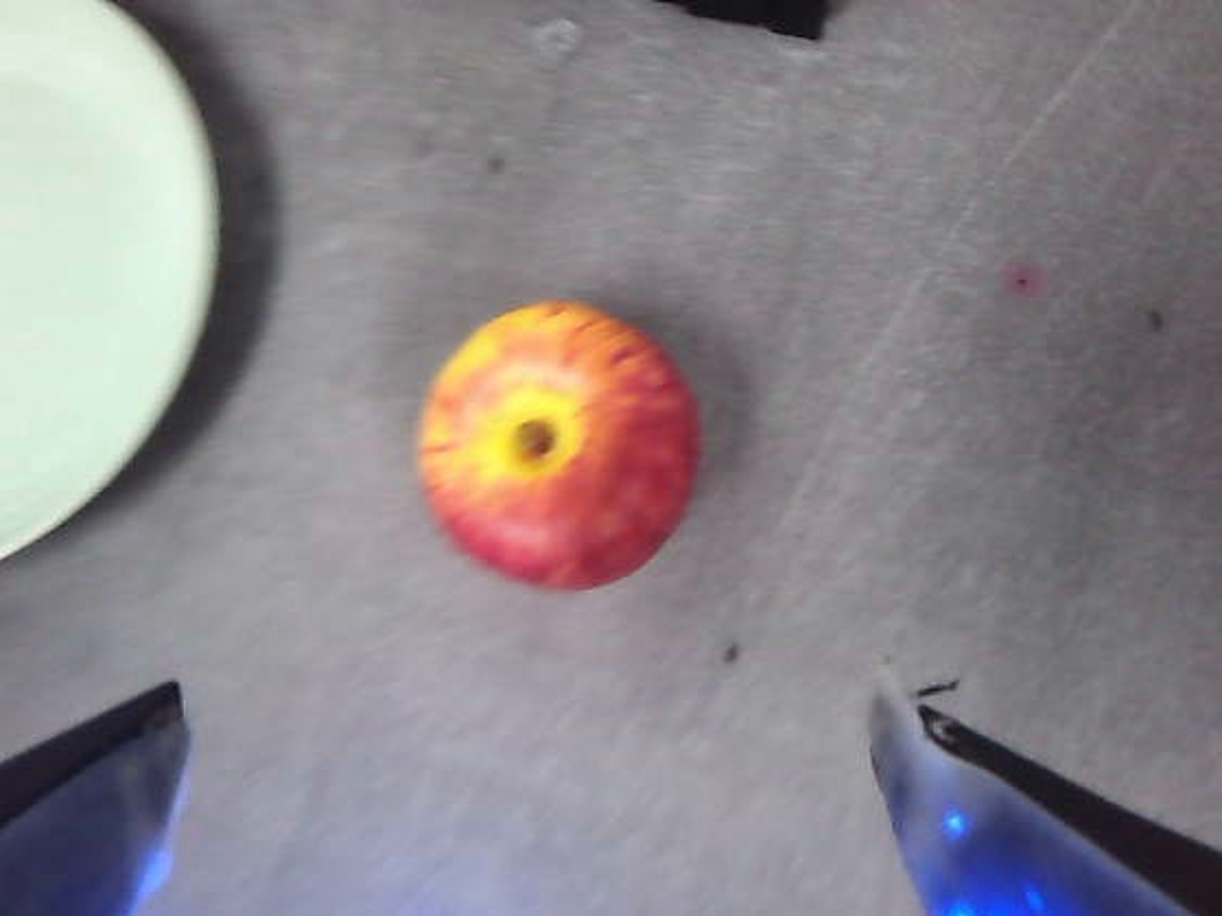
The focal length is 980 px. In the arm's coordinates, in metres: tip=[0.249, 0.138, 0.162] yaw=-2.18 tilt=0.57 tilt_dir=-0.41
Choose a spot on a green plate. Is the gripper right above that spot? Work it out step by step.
Green plate: at (25, 184)
Going straight down, the gripper lands at: (598, 712)
Error right in the picture ~ -0.188 m
Error up in the picture ~ 0.166 m
Picture right, in the arm's axes = (cos(yaw), sin(yaw)) = (cos(-2.18), sin(-2.18)) = (-0.572, -0.820)
Picture up, in the arm's axes = (-sin(yaw), cos(yaw)) = (0.820, -0.572)
Move = error right * picture right + error up * picture up = -0.188 * (-0.572, -0.820) + 0.166 * (0.820, -0.572) = (0.244, 0.059) m
Goal = tip + move = (0.249, 0.138) + (0.244, 0.059) = (0.493, 0.197) m
Length of the move = sqrt(0.244**2 + 0.059**2) = 0.251 m
Lined up (within 0.02 m)? 0.251 >= 0.02, so no
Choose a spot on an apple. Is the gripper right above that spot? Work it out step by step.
Apple: at (558, 438)
Going straight down, the gripper lands at: (598, 712)
Error right in the picture ~ -0.006 m
Error up in the picture ~ 0.063 m
Picture right, in the arm's axes = (cos(yaw), sin(yaw)) = (cos(-2.18), sin(-2.18)) = (-0.572, -0.820)
Picture up, in the arm's axes = (-sin(yaw), cos(yaw)) = (0.820, -0.572)
Move = error right * picture right + error up * picture up = -0.006 * (-0.572, -0.820) + 0.063 * (0.820, -0.572) = (0.055, -0.031) m
Goal = tip + move = (0.249, 0.138) + (0.055, -0.031) = (0.304, 0.107) m
Length of the move = sqrt(0.055**2 + (-0.031)**2) = 0.063 m
Lined up (within 0.02 m)? 0.063 >= 0.02, so no
